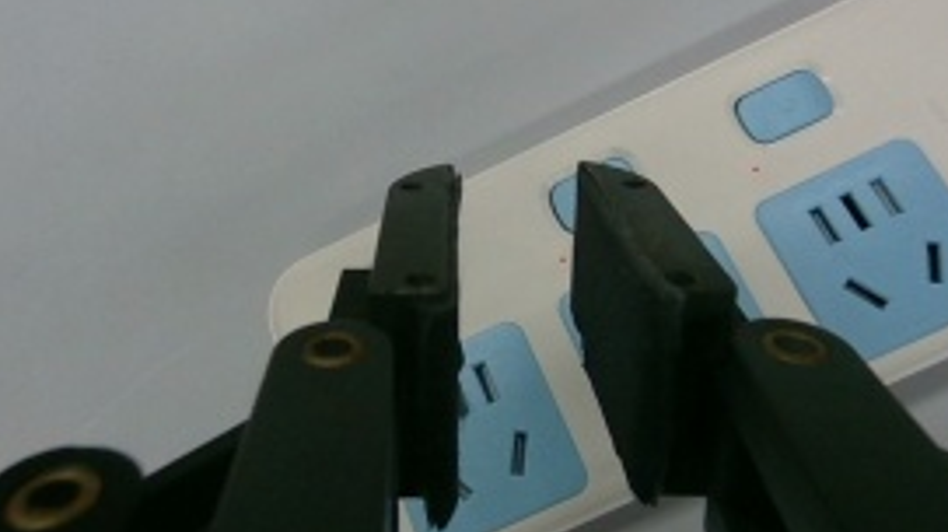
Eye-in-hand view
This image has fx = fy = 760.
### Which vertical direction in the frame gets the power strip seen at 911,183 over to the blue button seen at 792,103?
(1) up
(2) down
(1) up

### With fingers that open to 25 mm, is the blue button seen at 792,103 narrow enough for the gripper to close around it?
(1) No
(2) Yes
(2) Yes

